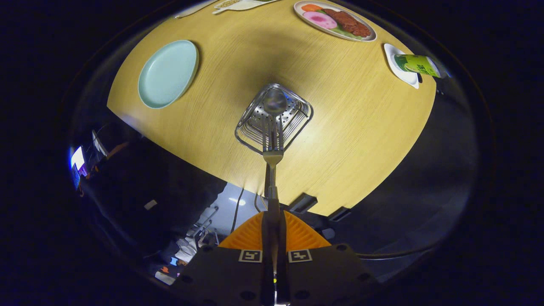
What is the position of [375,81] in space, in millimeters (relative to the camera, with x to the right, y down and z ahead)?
(222, -195, 199)

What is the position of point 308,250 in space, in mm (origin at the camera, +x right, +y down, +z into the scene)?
(20, 64, 65)

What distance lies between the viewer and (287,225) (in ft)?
0.350

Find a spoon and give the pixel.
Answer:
[274,101]

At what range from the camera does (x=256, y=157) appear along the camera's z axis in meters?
0.306

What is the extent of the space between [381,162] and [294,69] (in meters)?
0.342

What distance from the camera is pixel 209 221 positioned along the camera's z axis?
53.12 inches

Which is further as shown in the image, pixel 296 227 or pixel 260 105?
pixel 260 105

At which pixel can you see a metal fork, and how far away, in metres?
[272, 159], 0.159 metres

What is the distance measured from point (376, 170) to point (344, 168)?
0.117 m

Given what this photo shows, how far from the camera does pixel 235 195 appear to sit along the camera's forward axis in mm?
1233

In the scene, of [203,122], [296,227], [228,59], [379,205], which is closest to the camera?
[296,227]

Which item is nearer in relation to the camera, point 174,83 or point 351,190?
point 174,83

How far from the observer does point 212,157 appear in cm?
31.0

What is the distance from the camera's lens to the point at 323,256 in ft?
0.186

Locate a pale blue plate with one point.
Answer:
(167, 73)

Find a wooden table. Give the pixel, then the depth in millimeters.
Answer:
(361, 127), 260 millimeters

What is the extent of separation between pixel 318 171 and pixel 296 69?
263 mm

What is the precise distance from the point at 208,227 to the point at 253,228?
1.781 metres

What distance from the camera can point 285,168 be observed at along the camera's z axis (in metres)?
0.319

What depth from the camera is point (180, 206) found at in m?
0.325

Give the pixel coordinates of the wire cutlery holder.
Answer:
(299,117)

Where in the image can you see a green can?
(418,64)
